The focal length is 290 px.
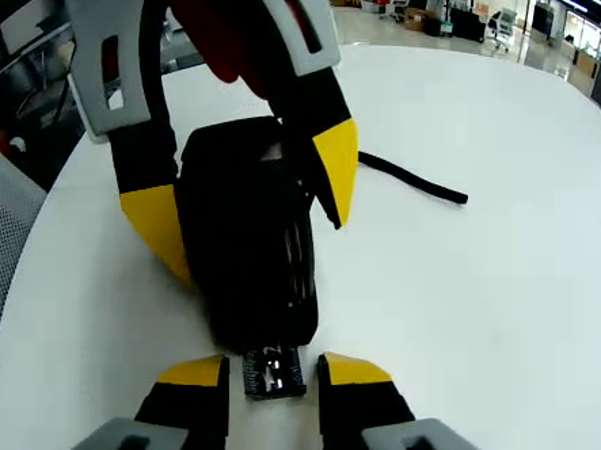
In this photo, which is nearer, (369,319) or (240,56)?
(240,56)

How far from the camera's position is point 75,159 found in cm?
25.2

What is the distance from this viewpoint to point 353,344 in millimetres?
132

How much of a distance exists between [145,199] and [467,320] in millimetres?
167

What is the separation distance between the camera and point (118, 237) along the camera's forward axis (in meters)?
0.177

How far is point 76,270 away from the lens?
6.25 inches

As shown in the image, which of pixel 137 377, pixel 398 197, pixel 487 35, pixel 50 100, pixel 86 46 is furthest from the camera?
pixel 487 35

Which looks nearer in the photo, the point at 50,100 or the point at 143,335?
the point at 143,335

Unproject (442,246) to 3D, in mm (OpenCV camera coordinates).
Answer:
(91, 14, 167)

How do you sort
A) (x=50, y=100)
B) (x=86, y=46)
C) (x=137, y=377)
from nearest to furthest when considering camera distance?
(x=86, y=46) < (x=137, y=377) < (x=50, y=100)

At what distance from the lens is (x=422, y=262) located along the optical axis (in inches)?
6.32

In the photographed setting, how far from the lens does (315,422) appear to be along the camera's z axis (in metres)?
0.108

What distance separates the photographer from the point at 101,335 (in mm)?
130

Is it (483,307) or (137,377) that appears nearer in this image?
(137,377)

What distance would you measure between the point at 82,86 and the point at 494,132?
1.153 ft

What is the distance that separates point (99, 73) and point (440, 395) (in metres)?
0.194

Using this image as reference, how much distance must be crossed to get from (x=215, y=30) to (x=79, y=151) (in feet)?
0.927

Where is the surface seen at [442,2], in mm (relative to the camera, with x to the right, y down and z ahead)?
(2326, -3442, 3055)

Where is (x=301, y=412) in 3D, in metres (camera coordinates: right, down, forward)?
(0.002, 0.086, 0.111)

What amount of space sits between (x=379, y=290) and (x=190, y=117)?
0.853 ft

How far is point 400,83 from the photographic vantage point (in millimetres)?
323

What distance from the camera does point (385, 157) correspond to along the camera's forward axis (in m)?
0.223

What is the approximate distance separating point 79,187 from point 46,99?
1033 millimetres
